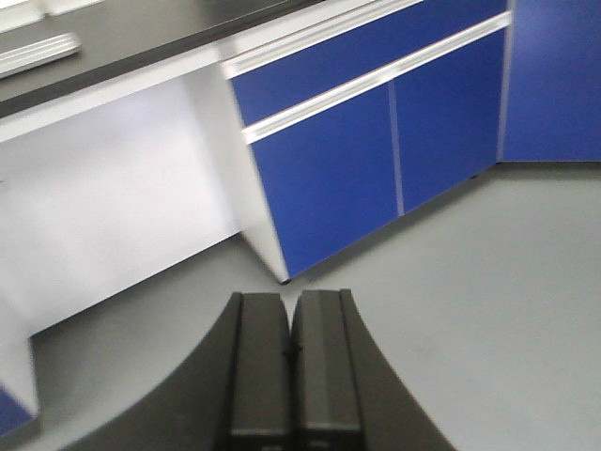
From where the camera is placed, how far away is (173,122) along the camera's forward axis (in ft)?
4.03

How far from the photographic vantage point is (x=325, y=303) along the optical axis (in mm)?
106

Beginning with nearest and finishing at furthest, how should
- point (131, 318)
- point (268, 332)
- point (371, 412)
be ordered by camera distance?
1. point (371, 412)
2. point (268, 332)
3. point (131, 318)

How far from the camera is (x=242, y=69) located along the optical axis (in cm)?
88.9

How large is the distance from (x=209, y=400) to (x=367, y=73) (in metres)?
1.04

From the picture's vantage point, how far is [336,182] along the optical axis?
1.15 m

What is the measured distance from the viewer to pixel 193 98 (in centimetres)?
117.1

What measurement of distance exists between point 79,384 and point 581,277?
1.28 meters

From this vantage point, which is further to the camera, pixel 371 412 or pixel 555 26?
pixel 555 26

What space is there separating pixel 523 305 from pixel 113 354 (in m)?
1.05

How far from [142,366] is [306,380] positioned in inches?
49.00

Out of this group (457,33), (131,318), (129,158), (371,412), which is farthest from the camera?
(131,318)

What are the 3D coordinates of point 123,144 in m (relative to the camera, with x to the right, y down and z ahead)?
(-0.434, -0.157, 1.189)

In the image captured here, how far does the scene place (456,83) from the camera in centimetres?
120.6

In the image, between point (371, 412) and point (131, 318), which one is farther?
point (131, 318)

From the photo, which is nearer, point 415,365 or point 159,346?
point 415,365

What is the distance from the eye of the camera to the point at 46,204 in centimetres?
116.3

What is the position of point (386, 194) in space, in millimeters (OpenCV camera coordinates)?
(258, -30, 1264)

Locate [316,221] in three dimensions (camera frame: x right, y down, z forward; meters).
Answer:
(0.064, 0.042, 1.179)

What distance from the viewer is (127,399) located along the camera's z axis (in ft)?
3.73

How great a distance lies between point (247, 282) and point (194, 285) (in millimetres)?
166

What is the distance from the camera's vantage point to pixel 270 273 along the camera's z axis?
1.37 metres

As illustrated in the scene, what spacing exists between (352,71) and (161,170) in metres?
0.59
